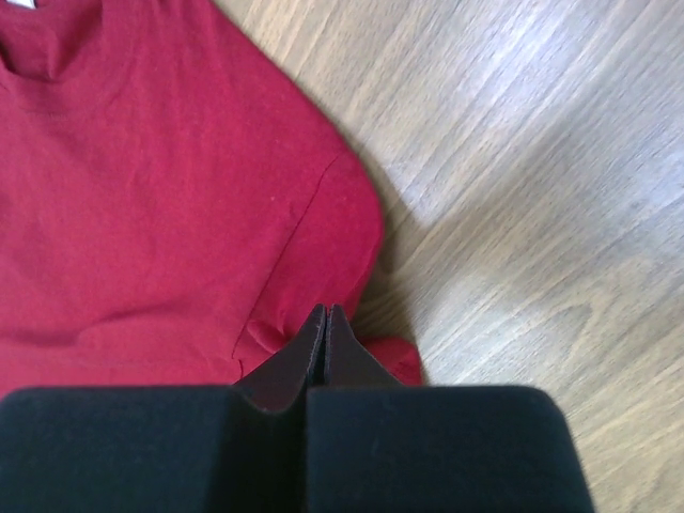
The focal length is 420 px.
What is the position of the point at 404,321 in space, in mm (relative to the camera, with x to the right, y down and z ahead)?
(30, 31, 209)

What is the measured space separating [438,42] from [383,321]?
0.129 meters

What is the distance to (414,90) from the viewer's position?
177 mm

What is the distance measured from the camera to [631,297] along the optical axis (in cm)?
16.6

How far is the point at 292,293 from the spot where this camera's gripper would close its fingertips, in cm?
8.6

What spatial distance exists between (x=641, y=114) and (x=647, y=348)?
0.303 feet

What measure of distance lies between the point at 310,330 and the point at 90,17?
0.231 meters

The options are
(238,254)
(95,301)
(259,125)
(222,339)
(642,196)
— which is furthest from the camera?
(95,301)

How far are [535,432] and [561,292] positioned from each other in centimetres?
16.4

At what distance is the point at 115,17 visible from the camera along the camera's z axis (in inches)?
8.73

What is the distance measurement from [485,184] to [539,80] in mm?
43

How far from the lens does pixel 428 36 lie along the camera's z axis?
0.553ft

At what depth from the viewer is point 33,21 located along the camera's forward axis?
24.4 cm

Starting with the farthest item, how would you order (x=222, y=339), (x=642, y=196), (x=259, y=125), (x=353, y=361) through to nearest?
(x=222, y=339) > (x=259, y=125) > (x=642, y=196) > (x=353, y=361)

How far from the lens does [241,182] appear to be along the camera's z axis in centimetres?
22.2

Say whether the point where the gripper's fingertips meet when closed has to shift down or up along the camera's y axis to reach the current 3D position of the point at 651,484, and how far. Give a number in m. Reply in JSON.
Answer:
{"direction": "down", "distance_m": 0.081}

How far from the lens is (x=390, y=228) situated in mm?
198

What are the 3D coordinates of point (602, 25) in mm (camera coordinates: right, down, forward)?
(90, -82, 146)

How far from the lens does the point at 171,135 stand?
0.762 feet

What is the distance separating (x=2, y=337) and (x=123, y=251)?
0.200 metres

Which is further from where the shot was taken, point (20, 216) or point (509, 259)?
point (20, 216)

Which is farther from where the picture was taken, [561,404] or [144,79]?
[144,79]

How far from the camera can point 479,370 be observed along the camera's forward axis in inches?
7.90

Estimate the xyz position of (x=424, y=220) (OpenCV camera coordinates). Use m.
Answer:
(0.036, -0.017, 0.190)

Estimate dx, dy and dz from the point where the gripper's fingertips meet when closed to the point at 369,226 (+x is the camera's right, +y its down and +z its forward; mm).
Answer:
(18, -35, 49)

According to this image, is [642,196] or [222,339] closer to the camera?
[642,196]

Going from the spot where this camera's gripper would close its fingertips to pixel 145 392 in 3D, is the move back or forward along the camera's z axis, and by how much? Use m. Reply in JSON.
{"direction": "back", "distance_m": 0.115}
